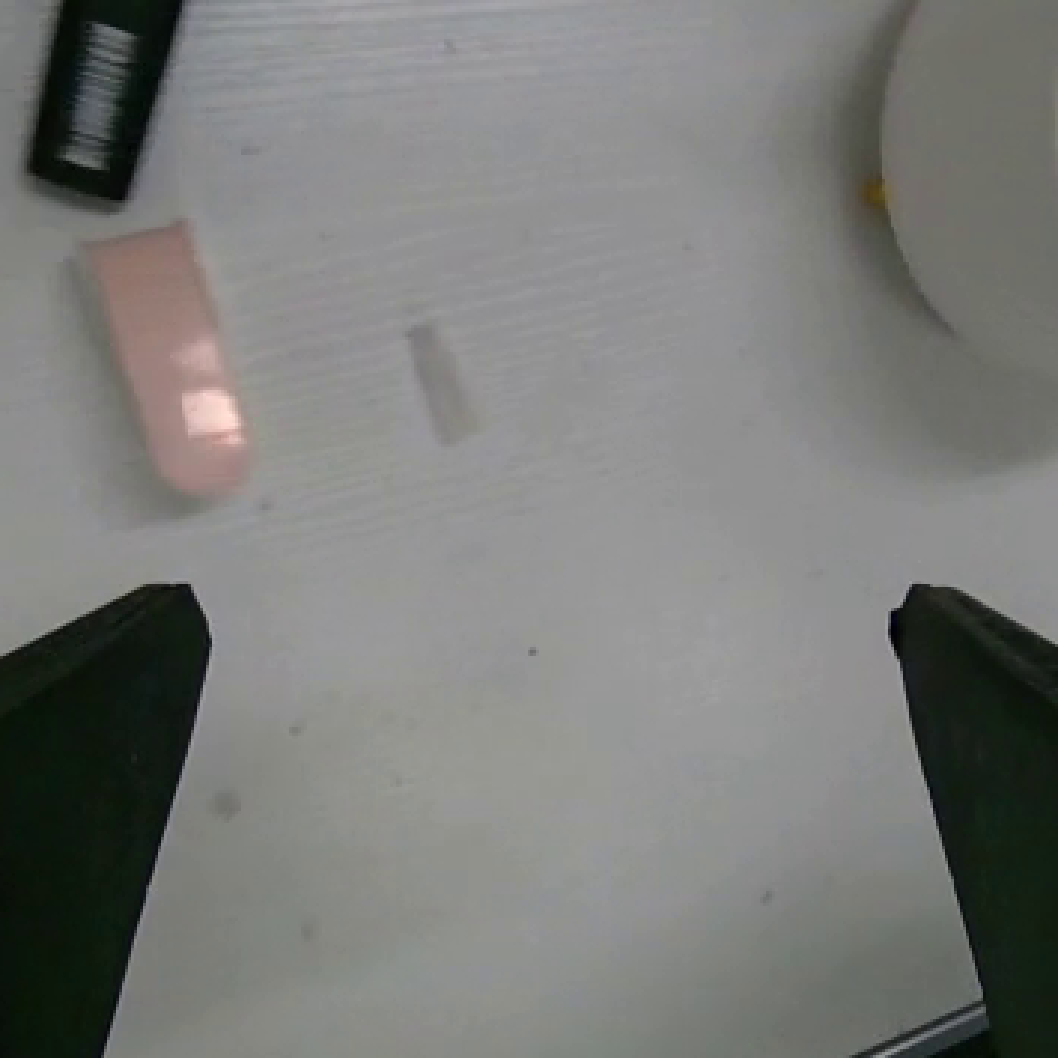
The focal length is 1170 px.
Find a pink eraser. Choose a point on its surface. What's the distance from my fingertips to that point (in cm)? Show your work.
Where the fingertips would meet: pixel (549, 609), depth ~ 14.9 cm
Pink eraser: pixel (153, 287), depth ~ 26.3 cm
Ahead = object depth - fingertip depth = 26.3 - 14.9 = 11.4 cm
Right of the fingertips ~ -9.4 cm
Down from the fingertips ~ -6.0 cm
Distance = sqrt(ahead**2 + right**2 + down**2) = sqrt(11.4**2 + (-9.4)**2 + (-6.0)**2) = 15.9 cm
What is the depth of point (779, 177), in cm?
34.7
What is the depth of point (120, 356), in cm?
26.0
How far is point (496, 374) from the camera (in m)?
0.326
